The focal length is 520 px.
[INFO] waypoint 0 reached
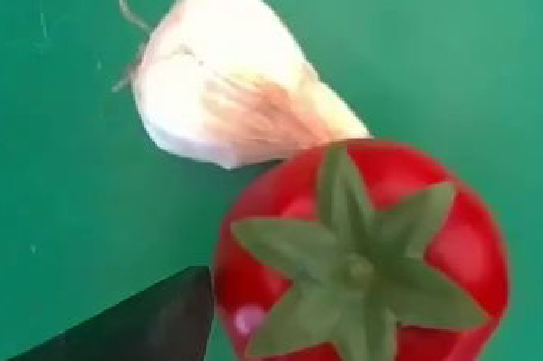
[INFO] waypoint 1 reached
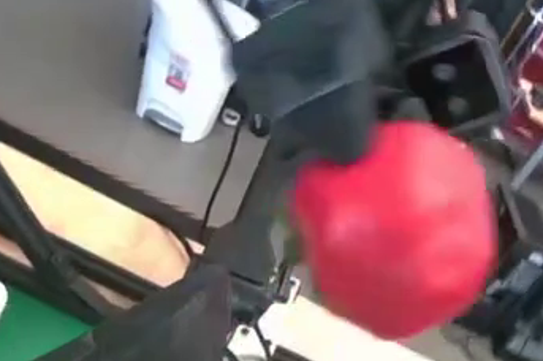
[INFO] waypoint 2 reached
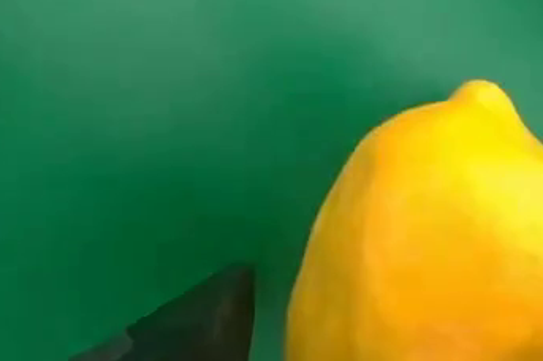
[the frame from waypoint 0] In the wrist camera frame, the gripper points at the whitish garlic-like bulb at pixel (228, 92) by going up.
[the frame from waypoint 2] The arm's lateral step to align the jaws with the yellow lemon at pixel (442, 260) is 0.4 cm right.
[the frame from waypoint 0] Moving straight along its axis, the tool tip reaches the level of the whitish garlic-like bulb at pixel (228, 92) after 2.0 cm.
